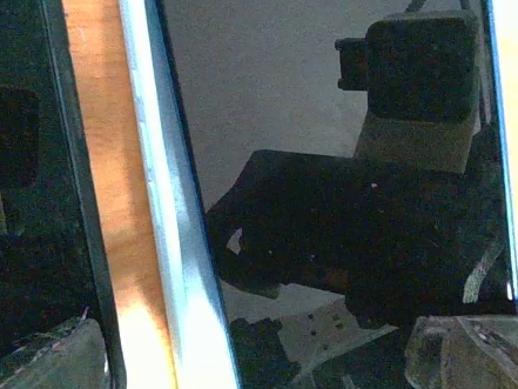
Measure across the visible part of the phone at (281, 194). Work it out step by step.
Real span ~ 8.2 cm
Opposite edges: (151, 208), (506, 170)
Span in pixels = sqrt((506 - 151)**2 + (208 - 170)**2) = 357 px
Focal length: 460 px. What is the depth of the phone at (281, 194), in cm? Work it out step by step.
Depth = focal length * real span / span in pixels = 460 * 8.2 / 357 = 10.6 cm
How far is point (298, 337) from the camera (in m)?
0.116
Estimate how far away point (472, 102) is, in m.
0.095
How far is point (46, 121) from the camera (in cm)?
9.2
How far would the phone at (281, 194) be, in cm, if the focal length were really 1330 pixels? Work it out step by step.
Depth = focal length * real span / span in pixels = 1330 * 8.2 / 357 = 30.5 cm
